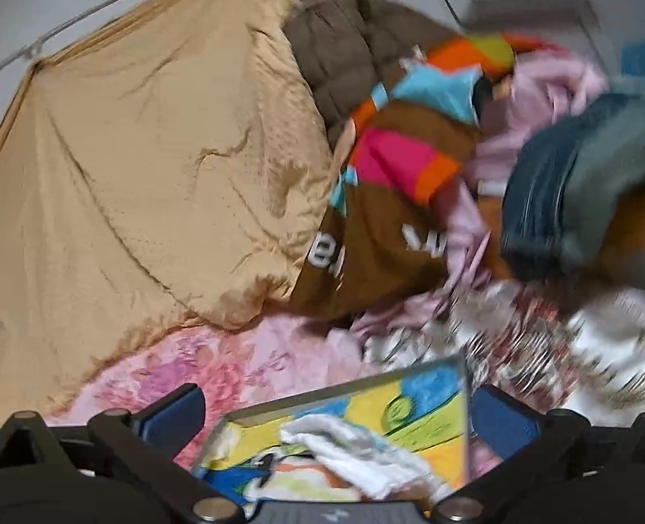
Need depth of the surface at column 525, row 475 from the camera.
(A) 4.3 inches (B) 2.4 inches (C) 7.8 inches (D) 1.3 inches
B
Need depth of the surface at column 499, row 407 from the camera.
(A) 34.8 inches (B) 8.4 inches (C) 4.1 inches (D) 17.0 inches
C
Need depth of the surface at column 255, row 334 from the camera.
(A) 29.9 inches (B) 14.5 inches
A
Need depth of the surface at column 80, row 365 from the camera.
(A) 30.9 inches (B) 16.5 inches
A
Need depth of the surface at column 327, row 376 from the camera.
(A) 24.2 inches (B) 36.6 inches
A
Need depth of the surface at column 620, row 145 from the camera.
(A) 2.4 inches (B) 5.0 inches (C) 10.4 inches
C
